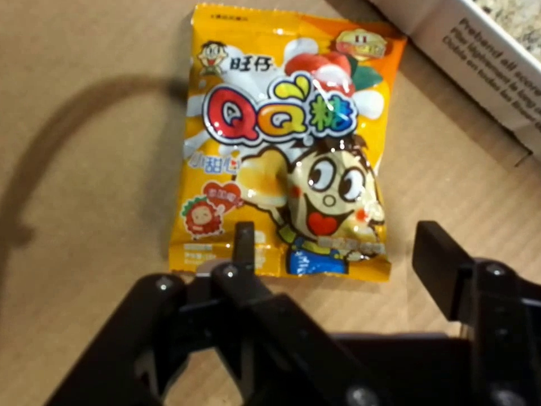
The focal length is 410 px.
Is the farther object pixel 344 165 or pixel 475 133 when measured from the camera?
pixel 475 133

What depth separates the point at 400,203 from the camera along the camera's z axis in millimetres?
176

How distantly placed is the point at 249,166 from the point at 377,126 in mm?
52

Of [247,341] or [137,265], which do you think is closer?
[247,341]

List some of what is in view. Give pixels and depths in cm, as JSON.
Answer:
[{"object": "orange sachet", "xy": [288, 150], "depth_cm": 16.1}]

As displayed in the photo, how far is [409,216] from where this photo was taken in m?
0.176

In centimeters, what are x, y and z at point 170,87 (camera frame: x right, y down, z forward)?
(-4.3, -4.9, 17.6)

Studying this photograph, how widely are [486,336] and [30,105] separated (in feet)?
0.612

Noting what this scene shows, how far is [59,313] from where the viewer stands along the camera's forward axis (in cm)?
17.3

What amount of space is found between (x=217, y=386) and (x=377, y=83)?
0.456ft

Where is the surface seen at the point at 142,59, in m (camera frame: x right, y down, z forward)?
(-0.055, -0.062, 0.177)

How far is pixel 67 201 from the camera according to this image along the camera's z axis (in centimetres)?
17.5

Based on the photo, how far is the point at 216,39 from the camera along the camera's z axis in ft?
0.550

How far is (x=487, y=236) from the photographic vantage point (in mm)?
176

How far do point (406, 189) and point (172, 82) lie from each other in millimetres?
110

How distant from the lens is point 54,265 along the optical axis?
0.174 meters

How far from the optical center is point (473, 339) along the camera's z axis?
3.49 inches

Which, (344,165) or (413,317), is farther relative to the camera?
(413,317)
